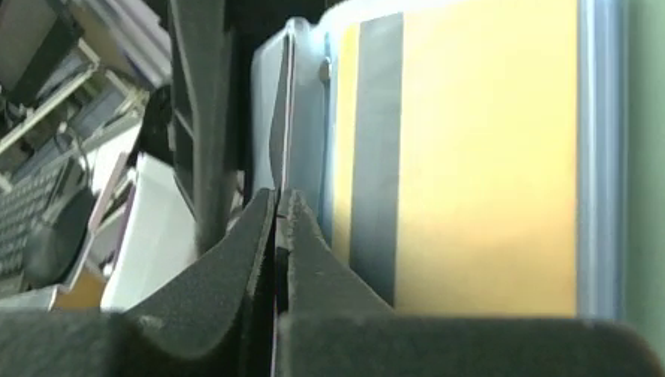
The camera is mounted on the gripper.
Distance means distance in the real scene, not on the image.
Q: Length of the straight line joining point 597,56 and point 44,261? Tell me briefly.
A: I get 0.520m.
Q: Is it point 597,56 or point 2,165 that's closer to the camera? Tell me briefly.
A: I'd say point 597,56.
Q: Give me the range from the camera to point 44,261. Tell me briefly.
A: I'd estimate 0.536m.
